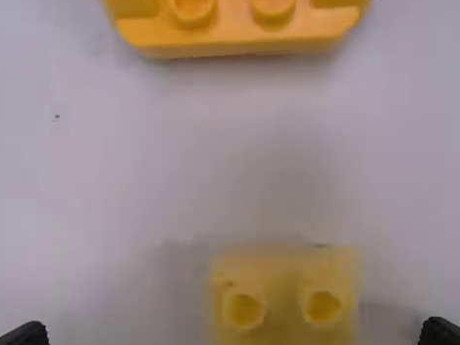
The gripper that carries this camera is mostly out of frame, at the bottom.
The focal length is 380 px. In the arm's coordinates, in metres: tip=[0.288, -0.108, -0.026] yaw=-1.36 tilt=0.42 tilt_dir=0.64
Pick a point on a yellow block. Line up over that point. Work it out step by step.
Yellow block: at (173, 10)
Where the gripper would land: (234, 341)
Error right in the picture ≈ -0.010 m
Error up in the picture ≈ 0.075 m
Picture right, in the arm's axes = (cos(yaw), sin(yaw)) = (cos(-1.36), sin(-1.36)) = (0.209, -0.978)
Picture up, in the arm's axes = (-sin(yaw), cos(yaw)) = (0.978, 0.209)
Move = error right × picture right + error up × picture up = -0.010 × (0.209, -0.978) + 0.075 × (0.978, 0.209) = (0.071, 0.025) m
Goal = tip + move = (0.288, -0.108) + (0.071, 0.025) = (0.359, -0.083) m
Length of the move = √(0.071² + 0.025²) = 0.075 m
Lined up before the move (within 0.02 m)? 0.075 ≥ 0.02, so no
